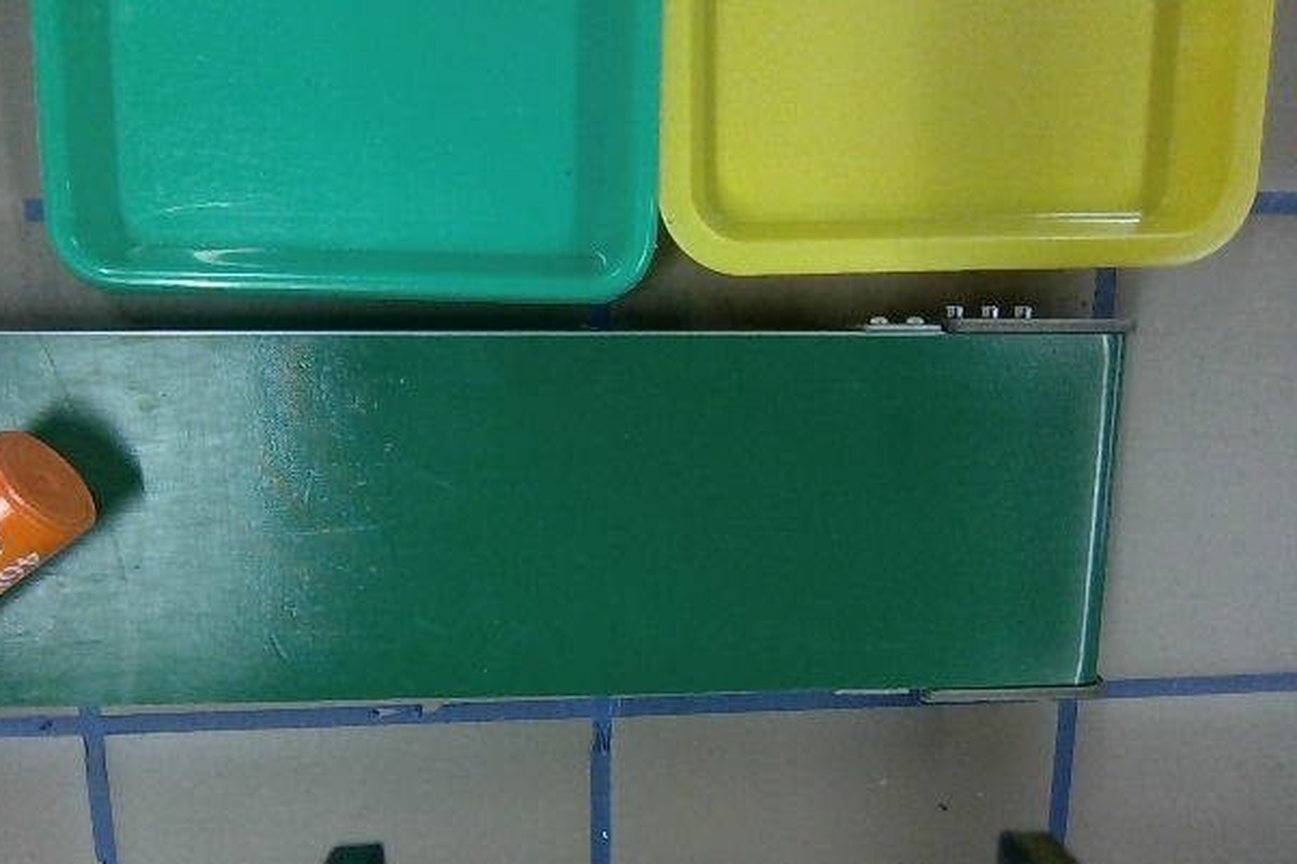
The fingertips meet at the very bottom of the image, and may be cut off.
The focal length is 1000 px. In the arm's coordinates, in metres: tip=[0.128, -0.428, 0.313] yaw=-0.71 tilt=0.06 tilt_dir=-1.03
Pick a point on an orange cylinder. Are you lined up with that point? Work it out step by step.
Orange cylinder: at (11, 505)
Where the gripper would land: (606, 564)
Error right in the picture ≈ -0.215 m
Error up in the picture ≈ 0.034 m
Picture right, in the arm's axes = (cos(yaw), sin(yaw)) = (cos(-0.71), sin(-0.71)) = (0.758, -0.652)
Picture up, in the arm's axes = (-sin(yaw), cos(yaw)) = (0.652, 0.758)
Move = error right × picture right + error up × picture up = -0.215 × (0.758, -0.652) + 0.034 × (0.652, 0.758) = (-0.141, 0.166) m
Target = tip + move = (0.128, -0.428) + (-0.141, 0.166) = (-0.013, -0.262) m
Distance to move = √((-0.141)² + 0.166²) = 0.218 m
Lined up (within 0.02 m)? 0.218 ≥ 0.02, so no
